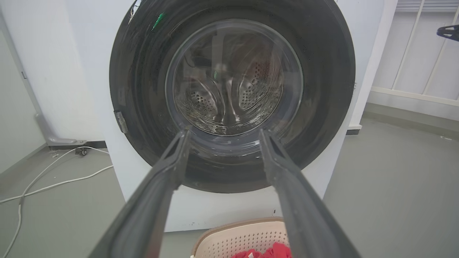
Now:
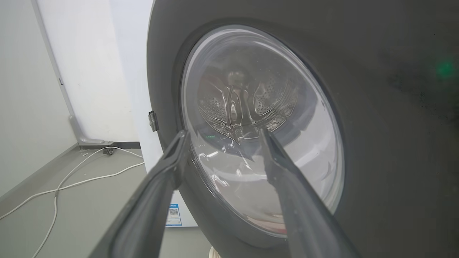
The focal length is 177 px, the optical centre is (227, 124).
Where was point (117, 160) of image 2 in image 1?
[91, 161]
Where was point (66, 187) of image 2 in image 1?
[33, 192]
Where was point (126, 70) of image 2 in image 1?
[86, 59]
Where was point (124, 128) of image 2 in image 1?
[99, 126]
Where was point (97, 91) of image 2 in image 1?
[66, 86]
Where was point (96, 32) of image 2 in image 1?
[63, 19]
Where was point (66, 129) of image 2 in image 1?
[32, 128]
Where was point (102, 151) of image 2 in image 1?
[74, 151]
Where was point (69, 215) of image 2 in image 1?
[36, 224]
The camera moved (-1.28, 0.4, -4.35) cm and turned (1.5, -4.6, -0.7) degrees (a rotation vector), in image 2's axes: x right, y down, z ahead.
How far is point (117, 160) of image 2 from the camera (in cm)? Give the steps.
Same point in image 1: (91, 161)
Lens distortion: small
With the camera's turn undone = (91, 161) rotated by (-1.5, 4.6, 0.7) degrees = (111, 162)
Disparity in x = 111 - 117 = -6 px, too small to triangulate
Estimated depth ~ 107.6 cm
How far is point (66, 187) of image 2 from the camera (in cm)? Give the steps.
Same point in image 1: (33, 192)
Lens distortion: too large to triangulate
Estimated depth ~ 86.7 cm
